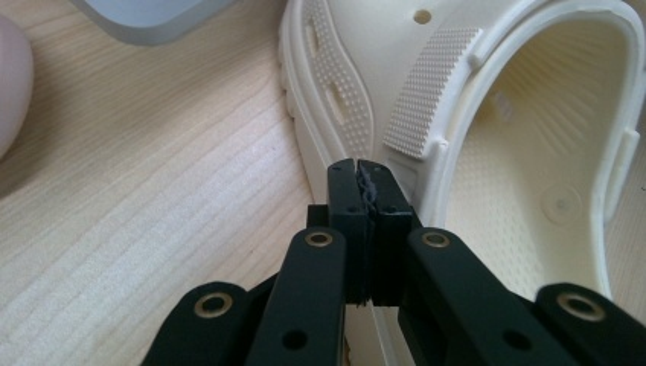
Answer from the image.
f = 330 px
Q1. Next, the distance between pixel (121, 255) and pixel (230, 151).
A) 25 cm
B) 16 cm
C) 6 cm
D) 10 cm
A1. C)

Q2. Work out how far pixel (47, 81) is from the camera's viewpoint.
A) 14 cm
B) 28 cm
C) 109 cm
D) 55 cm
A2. A)

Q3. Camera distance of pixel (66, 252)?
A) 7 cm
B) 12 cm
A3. B)

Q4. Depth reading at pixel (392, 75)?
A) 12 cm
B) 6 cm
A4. A)

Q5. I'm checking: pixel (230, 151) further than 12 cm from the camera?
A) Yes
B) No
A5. A)

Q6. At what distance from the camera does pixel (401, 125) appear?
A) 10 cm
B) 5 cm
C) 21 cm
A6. A)

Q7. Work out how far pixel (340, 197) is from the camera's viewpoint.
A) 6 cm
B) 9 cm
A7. B)

